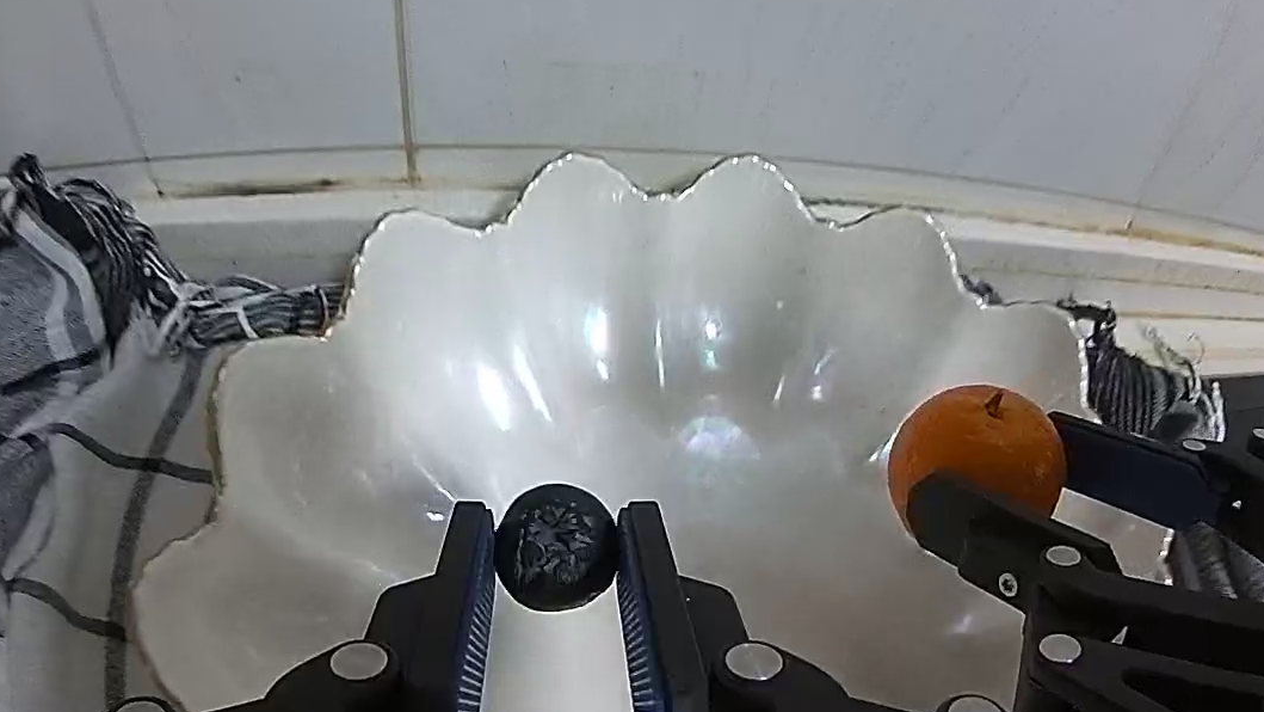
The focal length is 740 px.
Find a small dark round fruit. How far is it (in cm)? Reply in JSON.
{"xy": [557, 548], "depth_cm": 11.5}
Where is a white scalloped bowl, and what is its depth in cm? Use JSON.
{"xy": [655, 289], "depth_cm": 24.1}
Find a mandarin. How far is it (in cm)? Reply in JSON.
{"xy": [975, 440], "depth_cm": 14.7}
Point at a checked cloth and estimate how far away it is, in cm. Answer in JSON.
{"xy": [2, 431], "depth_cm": 20.0}
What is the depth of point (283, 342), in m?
0.180
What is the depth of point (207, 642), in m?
0.137
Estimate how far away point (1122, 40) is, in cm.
20.6
